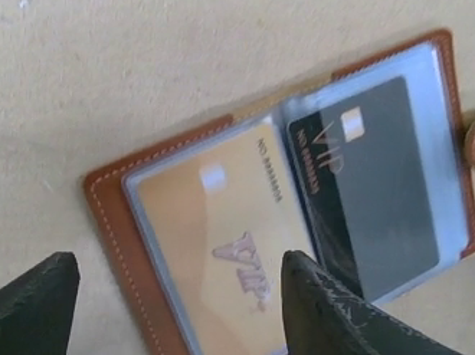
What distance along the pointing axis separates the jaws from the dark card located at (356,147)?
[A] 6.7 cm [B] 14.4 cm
[A] 6.7 cm
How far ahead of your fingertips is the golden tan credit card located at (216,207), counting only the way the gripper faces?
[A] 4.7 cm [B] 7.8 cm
[A] 4.7 cm
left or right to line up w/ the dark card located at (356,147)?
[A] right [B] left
[A] right
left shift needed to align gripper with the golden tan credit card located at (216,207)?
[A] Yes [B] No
[B] No
